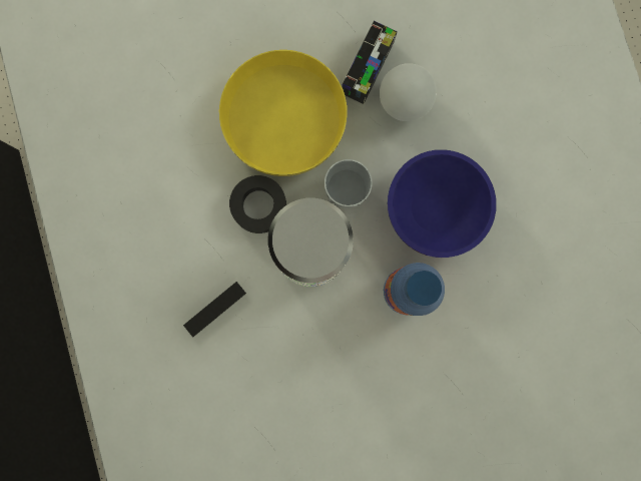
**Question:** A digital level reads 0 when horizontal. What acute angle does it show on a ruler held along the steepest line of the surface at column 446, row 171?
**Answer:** 44°

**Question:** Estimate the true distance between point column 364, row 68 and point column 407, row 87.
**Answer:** 5.4 cm

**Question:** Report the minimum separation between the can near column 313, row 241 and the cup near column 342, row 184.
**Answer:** 1.2 cm

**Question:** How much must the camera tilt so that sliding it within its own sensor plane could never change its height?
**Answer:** 6°

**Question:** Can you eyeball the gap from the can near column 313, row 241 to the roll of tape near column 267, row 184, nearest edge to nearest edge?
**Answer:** 0.5 cm

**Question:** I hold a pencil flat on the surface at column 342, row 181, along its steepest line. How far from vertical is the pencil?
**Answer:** 90°

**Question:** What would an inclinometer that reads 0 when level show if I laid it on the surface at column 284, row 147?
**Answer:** 0°

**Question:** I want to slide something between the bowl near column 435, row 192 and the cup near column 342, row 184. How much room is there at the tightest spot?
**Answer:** 1.7 cm

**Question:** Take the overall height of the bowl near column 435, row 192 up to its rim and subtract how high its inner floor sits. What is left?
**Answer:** 3.4 cm

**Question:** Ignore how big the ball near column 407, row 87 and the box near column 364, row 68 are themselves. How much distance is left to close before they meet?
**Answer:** 0.8 cm

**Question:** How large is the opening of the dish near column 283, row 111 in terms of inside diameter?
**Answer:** 12.5 cm

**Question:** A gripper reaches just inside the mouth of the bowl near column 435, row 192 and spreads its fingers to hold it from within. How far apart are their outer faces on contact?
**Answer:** 9.6 cm

